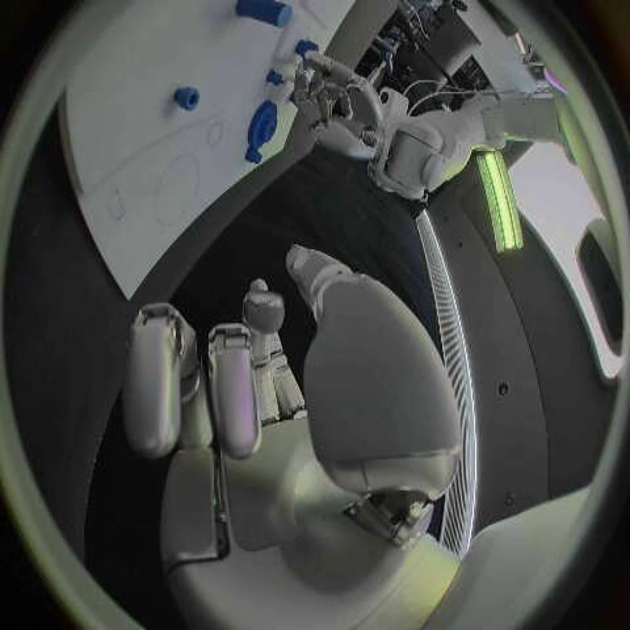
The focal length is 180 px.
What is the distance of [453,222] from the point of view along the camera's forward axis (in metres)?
1.73

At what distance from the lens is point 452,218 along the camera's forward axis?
1.77m

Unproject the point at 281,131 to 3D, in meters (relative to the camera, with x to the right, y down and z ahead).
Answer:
(-0.056, -0.291, 0.277)

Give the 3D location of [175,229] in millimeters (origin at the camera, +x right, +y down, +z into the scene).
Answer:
(-154, -79, 159)

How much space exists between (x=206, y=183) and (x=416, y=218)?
3099mm

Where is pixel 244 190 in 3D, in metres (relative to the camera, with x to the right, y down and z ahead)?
(-0.132, -0.202, 0.312)

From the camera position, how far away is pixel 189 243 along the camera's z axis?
0.720 feet

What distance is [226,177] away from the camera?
8.18 inches

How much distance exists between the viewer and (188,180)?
13.8cm

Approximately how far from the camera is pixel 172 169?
4.30 inches

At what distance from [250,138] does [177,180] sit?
12.4cm

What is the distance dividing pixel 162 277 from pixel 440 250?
2.49 m

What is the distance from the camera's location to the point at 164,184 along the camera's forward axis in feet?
0.36

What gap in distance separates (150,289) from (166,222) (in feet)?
0.25

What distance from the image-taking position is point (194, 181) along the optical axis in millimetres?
150

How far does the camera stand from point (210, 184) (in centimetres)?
18.2
